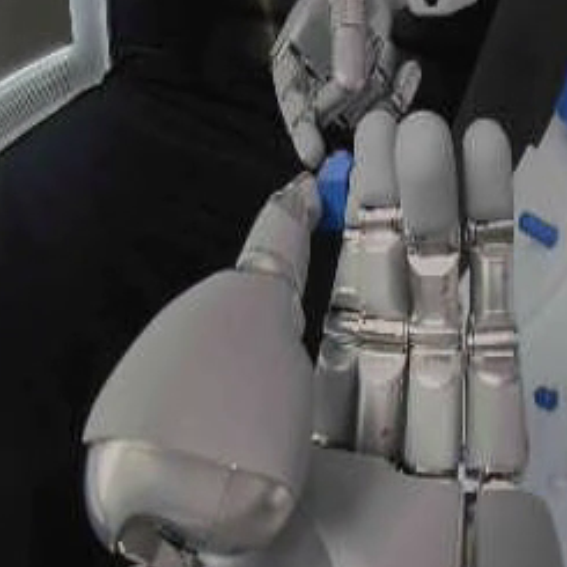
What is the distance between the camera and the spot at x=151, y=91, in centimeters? 161.8 cm
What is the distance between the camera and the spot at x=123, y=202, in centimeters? 107.7 cm
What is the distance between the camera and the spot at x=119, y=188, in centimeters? 111.3 cm
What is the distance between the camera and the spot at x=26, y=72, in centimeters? 115.6 cm
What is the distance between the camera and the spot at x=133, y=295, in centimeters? 86.9 cm
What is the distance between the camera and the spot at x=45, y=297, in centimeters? 80.3 cm
